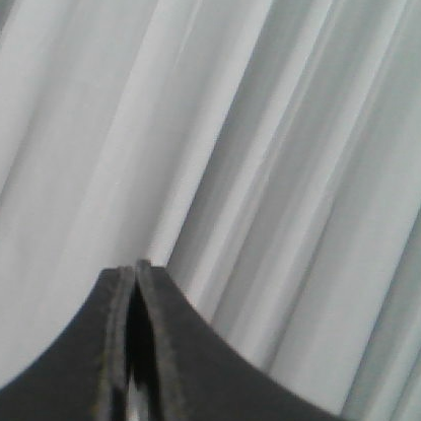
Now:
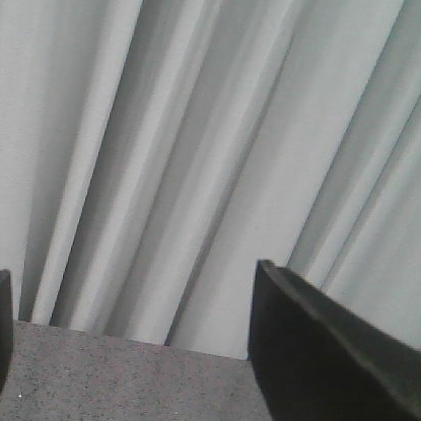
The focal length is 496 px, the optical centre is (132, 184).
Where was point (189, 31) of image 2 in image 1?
[241, 191]
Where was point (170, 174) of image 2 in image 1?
[219, 318]
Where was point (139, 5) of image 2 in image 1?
[202, 166]
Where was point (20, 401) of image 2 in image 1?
out of view
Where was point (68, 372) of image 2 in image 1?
out of view
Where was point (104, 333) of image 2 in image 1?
out of view
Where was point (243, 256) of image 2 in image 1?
hidden
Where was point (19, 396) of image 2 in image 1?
out of view
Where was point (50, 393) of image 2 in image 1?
out of view
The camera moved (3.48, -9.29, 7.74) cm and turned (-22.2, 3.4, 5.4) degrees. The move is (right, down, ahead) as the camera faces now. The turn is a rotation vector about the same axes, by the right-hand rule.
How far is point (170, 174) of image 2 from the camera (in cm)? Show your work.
Match in image 1: (219, 318)
Lens distortion: small
Without the rotation = (219, 318) rotated by (22.2, -3.4, -5.4) degrees = (190, 115)
Shift in y = 115 - 174 = -59 px
Pixels from centre = 115 - 184 = -69 px
Depth = (focal length · move down - pixels from centre · move ahead) / shift = (496 · (-9.29) - (-69) · 7.74) / (-59) = (-4607.84 - (-534.06)) / (-59) = -4073.78 / (-59) = 69.0 cm
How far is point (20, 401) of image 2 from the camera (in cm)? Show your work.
Match in image 1: out of view, so can't triangulate
Estimated depth ≈ 51.5 cm
